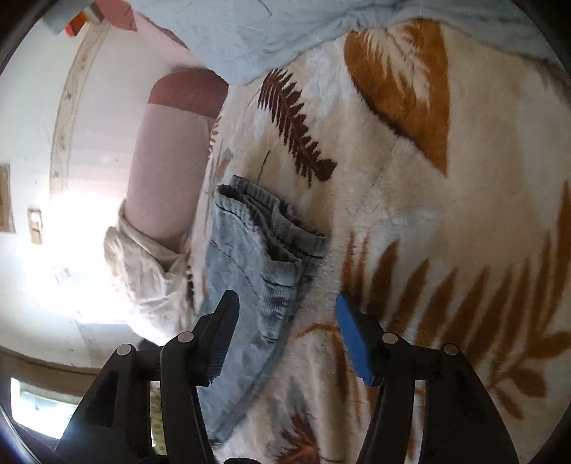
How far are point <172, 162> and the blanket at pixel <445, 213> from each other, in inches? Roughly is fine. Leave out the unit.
21
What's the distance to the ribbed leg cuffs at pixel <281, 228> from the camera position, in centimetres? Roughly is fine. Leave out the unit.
16
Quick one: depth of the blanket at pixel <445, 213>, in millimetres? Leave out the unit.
80
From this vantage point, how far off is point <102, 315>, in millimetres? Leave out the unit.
839
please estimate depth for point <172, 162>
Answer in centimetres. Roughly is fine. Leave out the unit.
45
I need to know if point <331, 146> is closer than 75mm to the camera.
no
